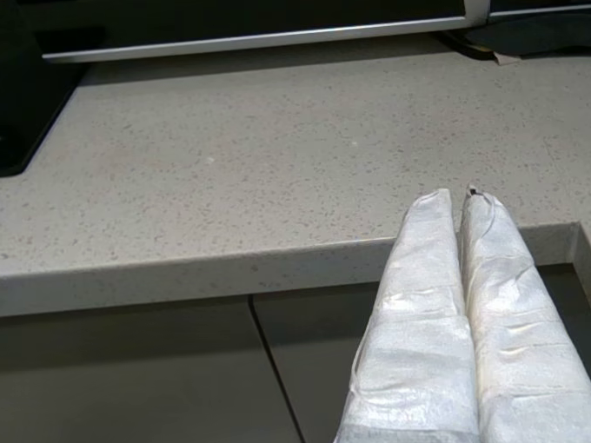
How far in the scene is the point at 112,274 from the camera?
35.5 centimetres

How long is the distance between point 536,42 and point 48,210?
1.285ft

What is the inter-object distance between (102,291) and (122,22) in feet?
0.783

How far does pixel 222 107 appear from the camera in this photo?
1.559 feet

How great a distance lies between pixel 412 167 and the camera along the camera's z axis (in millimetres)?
371

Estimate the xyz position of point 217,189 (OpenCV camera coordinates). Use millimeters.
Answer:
(-50, -21, 398)

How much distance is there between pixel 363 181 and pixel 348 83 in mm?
127

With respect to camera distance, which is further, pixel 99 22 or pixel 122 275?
pixel 99 22

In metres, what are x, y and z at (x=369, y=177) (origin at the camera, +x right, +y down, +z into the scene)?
(0.050, -0.029, 0.372)

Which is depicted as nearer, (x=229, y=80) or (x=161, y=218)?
(x=161, y=218)

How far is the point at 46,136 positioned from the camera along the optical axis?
49.2 centimetres

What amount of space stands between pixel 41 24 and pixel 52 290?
0.782 ft

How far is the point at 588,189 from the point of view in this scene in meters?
0.326

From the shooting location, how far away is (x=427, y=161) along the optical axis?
14.64 inches

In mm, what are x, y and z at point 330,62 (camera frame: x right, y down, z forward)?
(32, -136, 493)

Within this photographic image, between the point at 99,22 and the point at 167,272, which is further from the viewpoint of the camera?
the point at 99,22

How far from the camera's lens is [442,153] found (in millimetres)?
375

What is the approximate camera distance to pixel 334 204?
1.185ft

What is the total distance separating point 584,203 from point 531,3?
222 mm

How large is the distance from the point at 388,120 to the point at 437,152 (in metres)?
0.054

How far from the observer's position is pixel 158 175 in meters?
0.426
